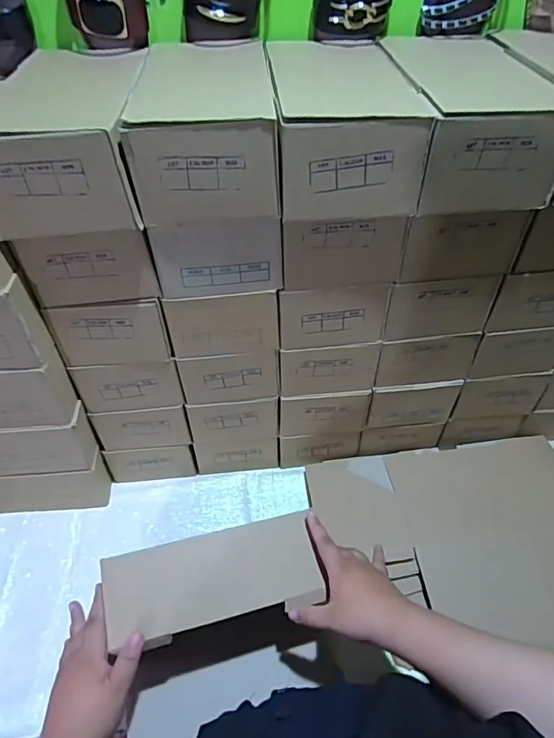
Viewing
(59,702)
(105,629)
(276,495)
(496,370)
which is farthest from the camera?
(276,495)

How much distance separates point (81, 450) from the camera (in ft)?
2.244

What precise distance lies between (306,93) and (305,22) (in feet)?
0.733

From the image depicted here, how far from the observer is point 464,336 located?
661 millimetres

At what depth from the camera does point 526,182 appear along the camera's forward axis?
1.578 ft

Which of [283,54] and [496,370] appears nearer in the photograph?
[283,54]

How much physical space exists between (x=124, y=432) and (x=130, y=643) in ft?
1.009

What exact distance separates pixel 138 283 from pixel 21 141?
0.177m

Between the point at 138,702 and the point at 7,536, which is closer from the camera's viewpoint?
the point at 138,702

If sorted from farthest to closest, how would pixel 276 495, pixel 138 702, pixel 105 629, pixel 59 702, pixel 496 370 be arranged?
pixel 276 495 → pixel 496 370 → pixel 138 702 → pixel 105 629 → pixel 59 702

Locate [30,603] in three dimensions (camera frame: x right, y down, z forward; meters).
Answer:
(-0.364, 0.346, 0.694)

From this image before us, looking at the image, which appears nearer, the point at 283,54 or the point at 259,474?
the point at 283,54

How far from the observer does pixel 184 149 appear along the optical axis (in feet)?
1.398

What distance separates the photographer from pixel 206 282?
545 millimetres

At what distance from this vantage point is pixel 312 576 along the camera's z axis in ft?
1.890

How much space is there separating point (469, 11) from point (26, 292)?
2.088ft

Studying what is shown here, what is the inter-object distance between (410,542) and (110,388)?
19.36 inches

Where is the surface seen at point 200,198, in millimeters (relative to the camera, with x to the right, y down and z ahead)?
(-76, -168, 463)

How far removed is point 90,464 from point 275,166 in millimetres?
518

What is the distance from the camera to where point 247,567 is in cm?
55.6

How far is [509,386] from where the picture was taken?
757 millimetres

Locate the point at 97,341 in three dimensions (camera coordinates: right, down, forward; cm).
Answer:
(-22.7, -3.5, 59.4)

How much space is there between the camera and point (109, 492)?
2.689ft
